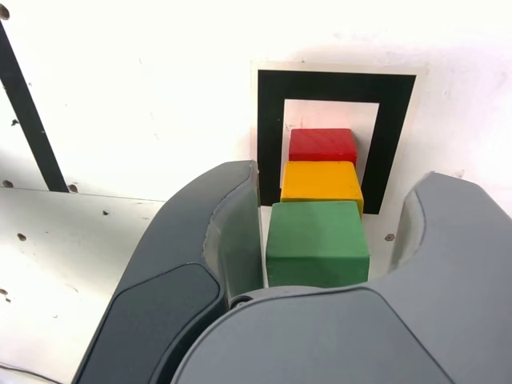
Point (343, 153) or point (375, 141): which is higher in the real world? Point (343, 153).
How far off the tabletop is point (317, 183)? Approx. 0.068 metres.
